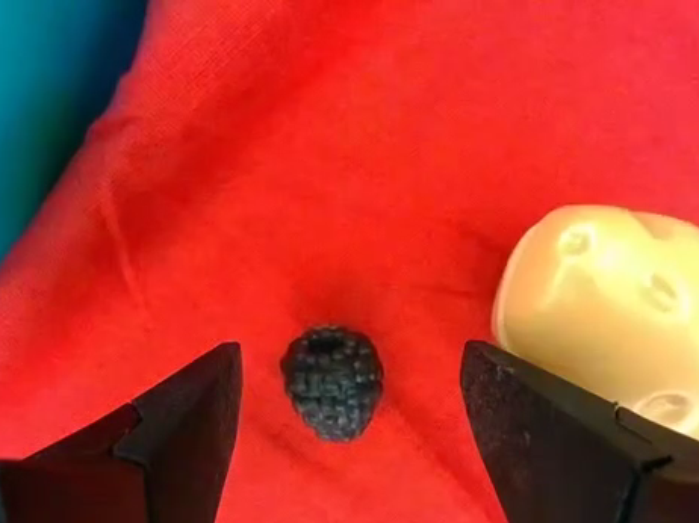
[request] If this photo were mirrored side-to-side, on which side of centre would the tan potato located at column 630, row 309 be: right or left?
(A) right (B) left
[reply] B
[request] Relative to the tan potato, is a rightward gripper move in the camera view a move away from or toward it?
(A) away from (B) toward
[reply] B
